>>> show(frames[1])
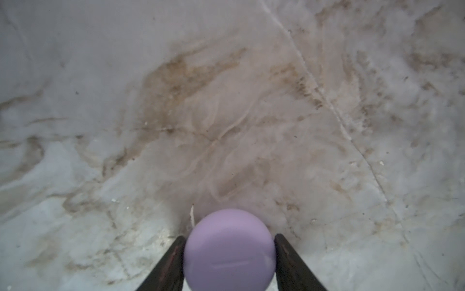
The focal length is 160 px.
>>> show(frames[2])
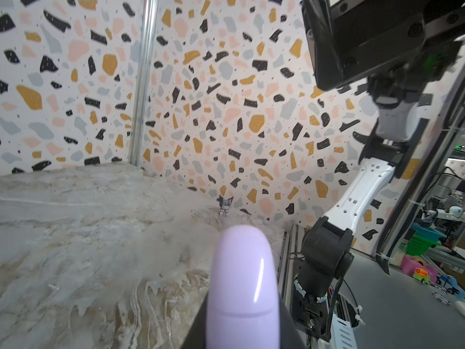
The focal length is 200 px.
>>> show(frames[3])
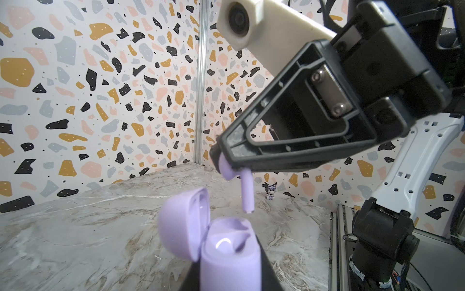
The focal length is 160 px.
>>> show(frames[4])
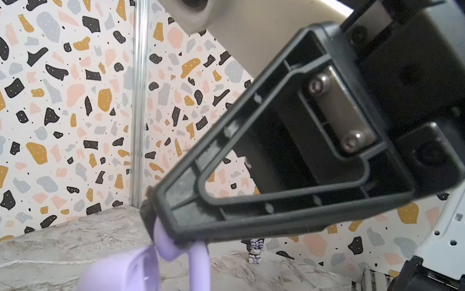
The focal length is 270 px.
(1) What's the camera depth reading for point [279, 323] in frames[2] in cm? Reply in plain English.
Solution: 6.0 centimetres.
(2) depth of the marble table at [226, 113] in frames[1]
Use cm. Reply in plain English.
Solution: That's 9.1 centimetres.
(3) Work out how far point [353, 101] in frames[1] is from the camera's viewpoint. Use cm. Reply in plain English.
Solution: It's 9.5 centimetres away.
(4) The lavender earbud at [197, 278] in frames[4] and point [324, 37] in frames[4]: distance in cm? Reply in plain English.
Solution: They're about 8.7 centimetres apart.
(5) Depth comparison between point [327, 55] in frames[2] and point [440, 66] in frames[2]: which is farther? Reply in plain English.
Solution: Point [440, 66] in frames[2], I'd say.
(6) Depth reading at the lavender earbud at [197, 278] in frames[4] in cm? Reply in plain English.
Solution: I'd estimate 7.5 centimetres.
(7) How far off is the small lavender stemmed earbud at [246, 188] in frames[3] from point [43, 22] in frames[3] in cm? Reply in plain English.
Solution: The distance is about 67.5 centimetres.
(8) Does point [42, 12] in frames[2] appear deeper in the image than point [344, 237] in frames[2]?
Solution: yes
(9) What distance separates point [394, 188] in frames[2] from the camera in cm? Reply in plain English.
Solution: It's roughly 60.1 centimetres from the lens.
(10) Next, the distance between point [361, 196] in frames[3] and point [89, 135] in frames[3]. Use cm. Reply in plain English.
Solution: Around 98.6 centimetres, point to point.
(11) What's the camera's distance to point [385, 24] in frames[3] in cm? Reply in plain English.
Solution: Point [385, 24] in frames[3] sits about 8.1 centimetres away.
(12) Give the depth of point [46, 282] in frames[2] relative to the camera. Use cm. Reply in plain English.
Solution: Approximately 29.1 centimetres.
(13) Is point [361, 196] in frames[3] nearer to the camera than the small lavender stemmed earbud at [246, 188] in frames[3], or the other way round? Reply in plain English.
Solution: The small lavender stemmed earbud at [246, 188] in frames[3] is in front.
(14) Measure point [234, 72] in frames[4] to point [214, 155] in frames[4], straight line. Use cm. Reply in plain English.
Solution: That's roughly 75.5 centimetres.
